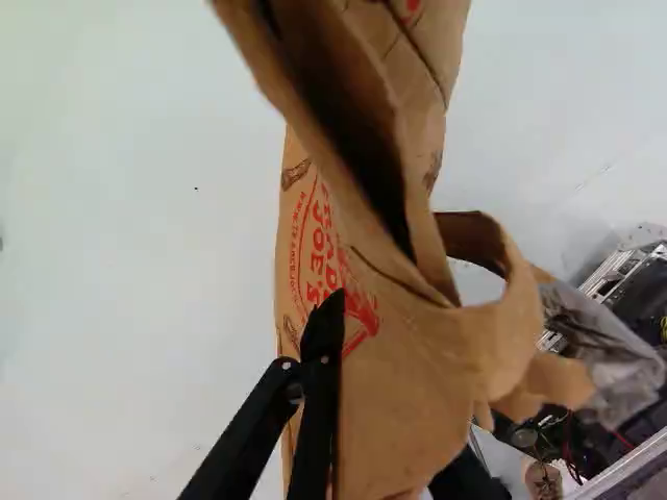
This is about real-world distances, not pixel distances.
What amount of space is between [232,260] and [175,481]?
3.307 feet

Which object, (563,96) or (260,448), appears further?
(563,96)

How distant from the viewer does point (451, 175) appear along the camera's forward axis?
495 mm

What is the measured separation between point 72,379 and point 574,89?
152.7 cm

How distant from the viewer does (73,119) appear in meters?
0.52

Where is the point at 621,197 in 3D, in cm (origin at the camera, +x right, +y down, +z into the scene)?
(55.3, -12.7, 47.6)

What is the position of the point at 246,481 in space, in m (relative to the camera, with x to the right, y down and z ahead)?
(-0.035, 0.081, 0.090)

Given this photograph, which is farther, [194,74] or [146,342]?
[146,342]

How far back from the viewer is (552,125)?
449 mm

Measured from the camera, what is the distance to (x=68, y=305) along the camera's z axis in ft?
2.27

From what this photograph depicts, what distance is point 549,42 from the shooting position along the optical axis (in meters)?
0.41

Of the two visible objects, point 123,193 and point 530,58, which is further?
point 123,193

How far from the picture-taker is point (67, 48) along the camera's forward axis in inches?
18.66

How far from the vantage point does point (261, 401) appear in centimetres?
10.6

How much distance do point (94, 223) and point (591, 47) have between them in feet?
3.57

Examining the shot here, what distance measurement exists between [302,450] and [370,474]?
0.02 metres

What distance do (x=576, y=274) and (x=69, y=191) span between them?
1.18 metres

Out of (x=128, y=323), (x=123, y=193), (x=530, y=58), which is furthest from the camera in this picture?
(x=128, y=323)

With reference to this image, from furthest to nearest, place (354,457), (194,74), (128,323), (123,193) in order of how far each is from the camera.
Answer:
(128,323) > (123,193) > (194,74) > (354,457)

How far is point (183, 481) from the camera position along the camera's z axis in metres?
0.94

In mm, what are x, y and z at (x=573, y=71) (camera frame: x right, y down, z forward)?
(406, -333, 418)

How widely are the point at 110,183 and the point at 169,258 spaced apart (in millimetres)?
207

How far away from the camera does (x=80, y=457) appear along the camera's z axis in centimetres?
96.3
